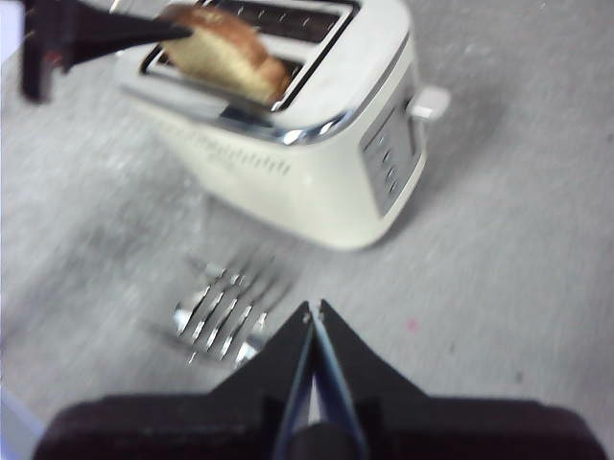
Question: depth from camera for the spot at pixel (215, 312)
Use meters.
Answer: 0.443

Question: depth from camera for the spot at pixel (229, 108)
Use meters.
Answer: 0.311

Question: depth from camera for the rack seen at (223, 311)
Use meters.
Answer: 0.441

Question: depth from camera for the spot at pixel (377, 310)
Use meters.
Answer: 0.396

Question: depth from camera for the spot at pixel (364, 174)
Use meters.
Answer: 0.330

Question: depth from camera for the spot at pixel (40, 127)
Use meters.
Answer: 0.698

